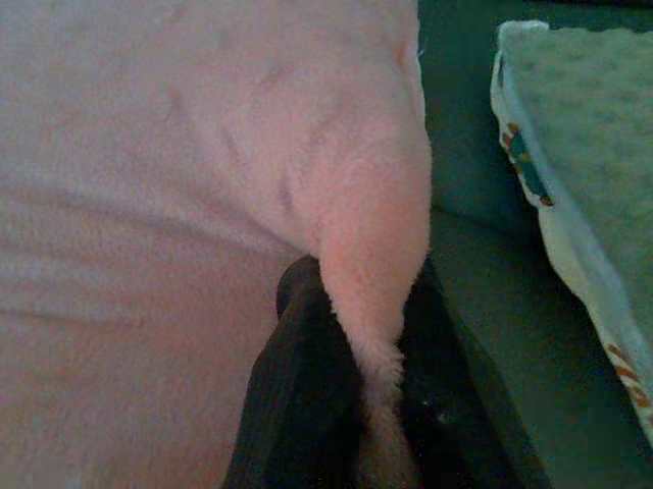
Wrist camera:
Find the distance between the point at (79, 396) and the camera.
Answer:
It's roughly 79 mm from the lens.
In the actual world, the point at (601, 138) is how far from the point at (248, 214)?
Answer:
roughly 196 mm
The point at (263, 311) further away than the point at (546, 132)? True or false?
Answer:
false
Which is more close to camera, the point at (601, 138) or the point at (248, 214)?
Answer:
It's the point at (248, 214).
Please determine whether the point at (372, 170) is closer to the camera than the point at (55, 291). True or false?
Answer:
true
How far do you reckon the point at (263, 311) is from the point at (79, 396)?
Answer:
I'd say 39 mm.
